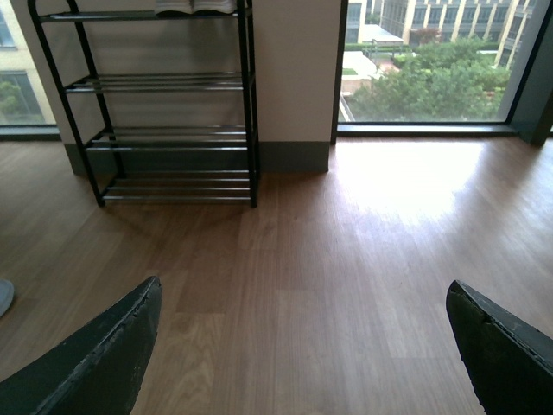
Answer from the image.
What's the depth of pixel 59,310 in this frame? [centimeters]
The depth is 73.5 cm.

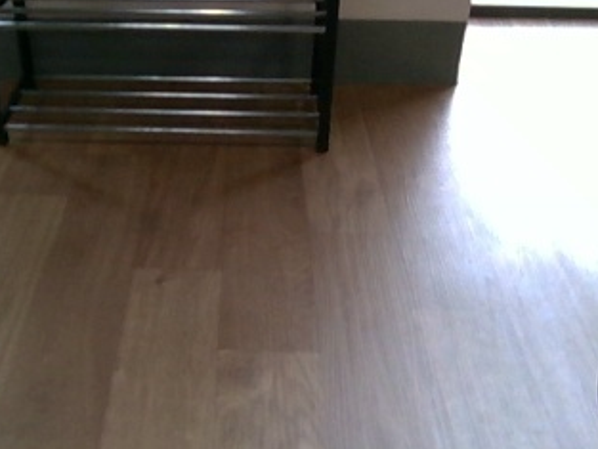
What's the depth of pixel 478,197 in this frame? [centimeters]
The depth is 107.0 cm.

